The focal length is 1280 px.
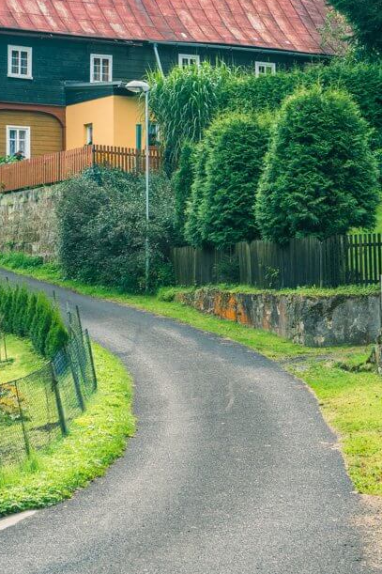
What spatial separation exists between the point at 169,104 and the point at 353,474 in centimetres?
2393

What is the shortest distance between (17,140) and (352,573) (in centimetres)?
3534

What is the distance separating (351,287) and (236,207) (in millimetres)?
5828

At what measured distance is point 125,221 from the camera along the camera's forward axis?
3439cm

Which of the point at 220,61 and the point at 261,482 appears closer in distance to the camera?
the point at 261,482

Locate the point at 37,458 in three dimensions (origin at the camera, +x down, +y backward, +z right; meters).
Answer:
(2.25, -16.83, -2.01)

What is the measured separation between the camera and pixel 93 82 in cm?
4537

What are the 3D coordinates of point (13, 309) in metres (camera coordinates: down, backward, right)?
(0.54, -30.88, -4.28)

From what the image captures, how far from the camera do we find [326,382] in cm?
2122

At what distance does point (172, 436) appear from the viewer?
18.1m

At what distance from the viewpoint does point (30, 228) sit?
39.8 meters

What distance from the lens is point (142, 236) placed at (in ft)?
111

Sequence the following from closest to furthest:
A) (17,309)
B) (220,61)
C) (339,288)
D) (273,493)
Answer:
(273,493) → (339,288) → (17,309) → (220,61)

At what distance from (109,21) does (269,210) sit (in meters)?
20.7

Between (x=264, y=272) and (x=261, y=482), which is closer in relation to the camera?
(x=261, y=482)

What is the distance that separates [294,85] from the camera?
38.3m

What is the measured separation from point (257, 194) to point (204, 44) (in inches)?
770

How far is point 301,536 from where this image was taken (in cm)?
1282

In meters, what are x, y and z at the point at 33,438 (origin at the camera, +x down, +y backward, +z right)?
(2.08, -17.68, -2.17)

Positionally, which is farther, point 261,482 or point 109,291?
point 109,291

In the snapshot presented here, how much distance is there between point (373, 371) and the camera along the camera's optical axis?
845 inches

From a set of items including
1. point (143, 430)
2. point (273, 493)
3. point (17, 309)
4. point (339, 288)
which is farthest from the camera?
point (17, 309)

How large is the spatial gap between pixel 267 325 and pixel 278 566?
1551cm
